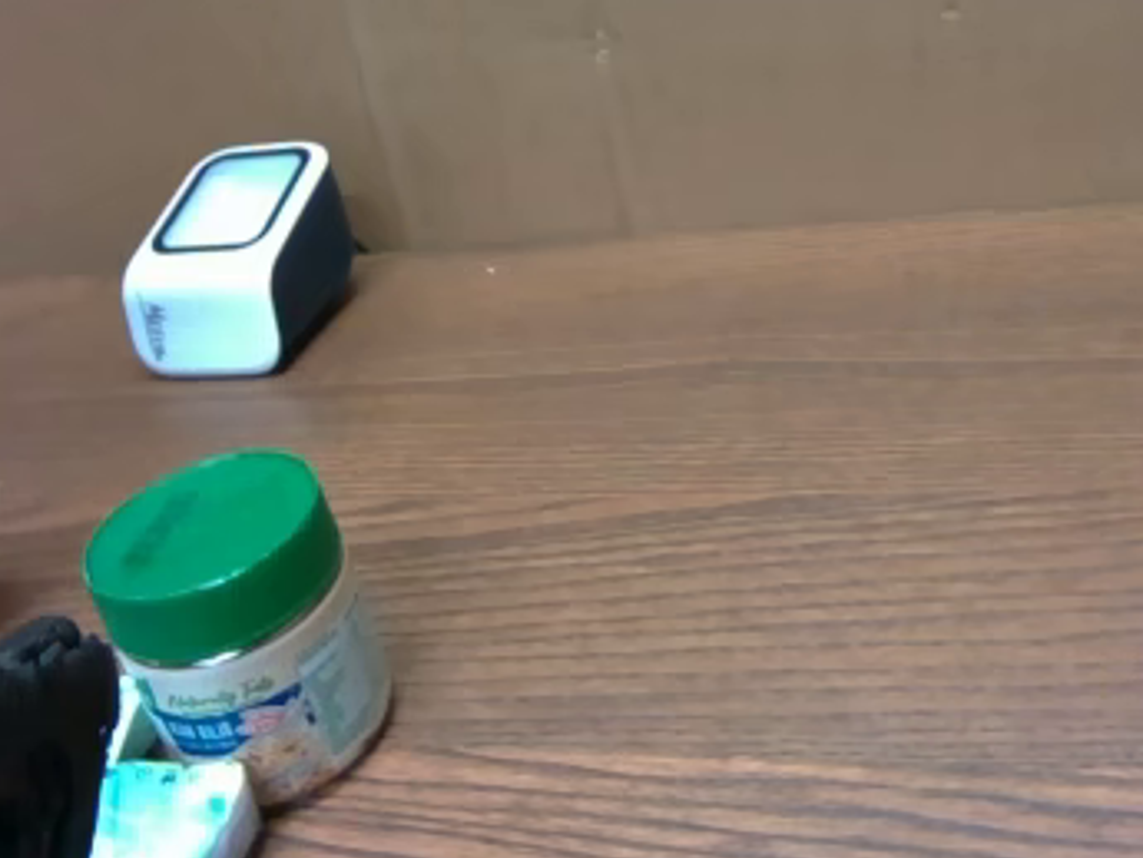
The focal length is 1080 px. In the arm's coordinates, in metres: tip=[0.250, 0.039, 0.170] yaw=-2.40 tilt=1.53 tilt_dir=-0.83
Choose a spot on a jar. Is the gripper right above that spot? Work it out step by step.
Jar: at (223, 584)
Going straight down, the gripper lands: below the image
Error right in the image ≈ -0.132 m
Error up in the image ≈ 0.144 m
Image right, in the arm's axes = (cos(yaw), sin(yaw)) = (cos(-2.40), sin(-2.40)) = (-0.737, -0.675)
Image up, in the arm's axes = (-sin(yaw), cos(yaw)) = (0.675, -0.737)
Move = error right * image right + error up * image up = -0.132 * (-0.737, -0.675) + 0.144 * (0.675, -0.737) = (0.194, -0.017) m
New position = tip + move = (0.250, 0.039) + (0.194, -0.017) = (0.444, 0.022) m
Length of the move = sqrt(0.194^2 + (-0.017)^2) = 0.195 m
Lined up (within 0.02 m)? 0.195 >= 0.02, so no
